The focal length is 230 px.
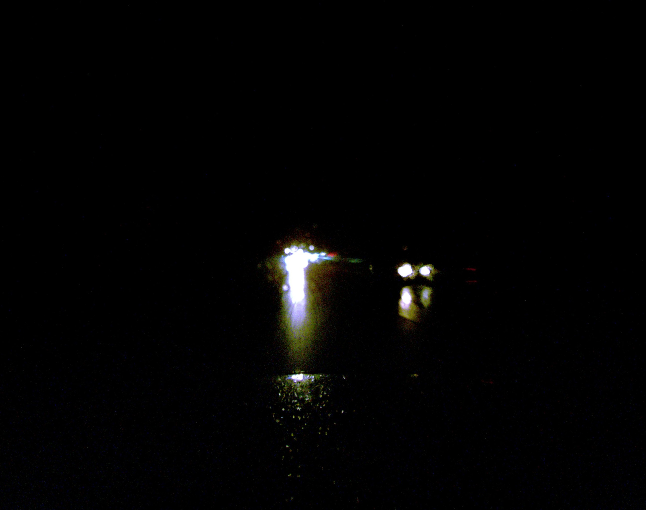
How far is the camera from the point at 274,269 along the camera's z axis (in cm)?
2276

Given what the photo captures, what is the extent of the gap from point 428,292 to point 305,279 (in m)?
7.70

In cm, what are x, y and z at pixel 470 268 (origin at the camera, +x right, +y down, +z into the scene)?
(1088, 79, 1684)

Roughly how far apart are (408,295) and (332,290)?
334 centimetres

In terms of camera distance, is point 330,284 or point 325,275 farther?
point 325,275

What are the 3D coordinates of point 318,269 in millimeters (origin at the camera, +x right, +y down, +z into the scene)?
(-575, 1264, 23462)

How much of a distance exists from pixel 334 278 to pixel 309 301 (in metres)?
7.11

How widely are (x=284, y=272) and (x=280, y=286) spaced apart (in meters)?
9.27

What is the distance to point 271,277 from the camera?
16.8 meters

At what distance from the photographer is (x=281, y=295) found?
968 cm

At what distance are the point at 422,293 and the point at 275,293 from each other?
6.45 meters

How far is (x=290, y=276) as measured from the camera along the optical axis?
17463mm

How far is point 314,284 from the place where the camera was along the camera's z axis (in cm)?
1288

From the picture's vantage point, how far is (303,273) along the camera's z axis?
1963cm

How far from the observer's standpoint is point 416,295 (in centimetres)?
908

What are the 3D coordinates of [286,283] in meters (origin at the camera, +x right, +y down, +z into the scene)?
(-2.27, 1.55, 13.50)

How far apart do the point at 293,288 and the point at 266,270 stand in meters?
11.7

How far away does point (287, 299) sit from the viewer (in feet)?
29.1

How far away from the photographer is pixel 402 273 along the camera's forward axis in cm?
1352
